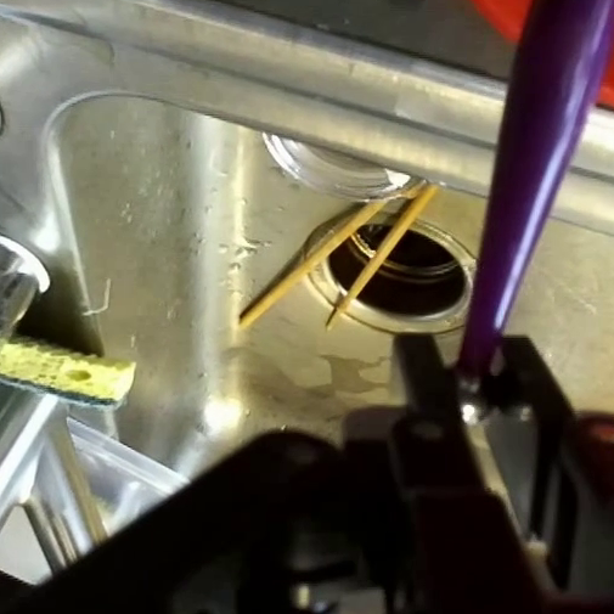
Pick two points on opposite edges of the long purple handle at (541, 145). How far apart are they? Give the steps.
True size ≈ 1.2 cm
Opposite edges: (500, 132), (572, 155)
Size in the image = √((572 - 500)² + (155 - 132)²) = 76 px
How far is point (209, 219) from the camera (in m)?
0.537
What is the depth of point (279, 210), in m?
0.535
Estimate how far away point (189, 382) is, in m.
0.673
